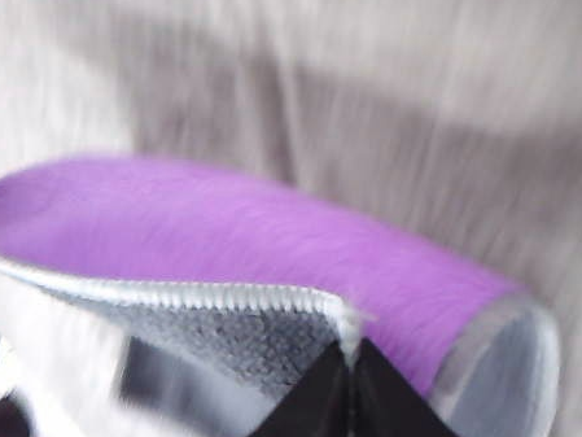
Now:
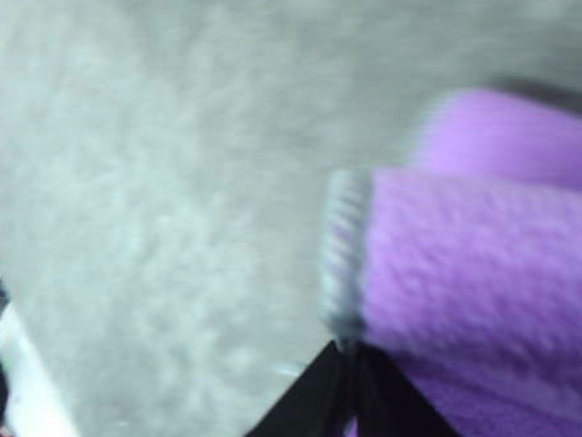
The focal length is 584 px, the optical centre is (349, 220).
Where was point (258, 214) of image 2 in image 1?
hidden
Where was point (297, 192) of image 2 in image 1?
hidden
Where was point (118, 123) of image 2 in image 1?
hidden
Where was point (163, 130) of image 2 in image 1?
hidden
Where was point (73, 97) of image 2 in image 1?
out of view
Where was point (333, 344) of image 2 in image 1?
on the gripper
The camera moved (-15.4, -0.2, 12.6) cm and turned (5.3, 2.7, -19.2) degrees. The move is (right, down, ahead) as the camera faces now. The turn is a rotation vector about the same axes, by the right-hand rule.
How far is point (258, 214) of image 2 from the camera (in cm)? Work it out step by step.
Same point in image 1: hidden, so can't triangulate
Estimated depth ≈ 24.6 cm
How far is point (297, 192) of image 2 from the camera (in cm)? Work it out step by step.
Same point in image 1: hidden, so can't triangulate
Estimated depth ≈ 23.0 cm
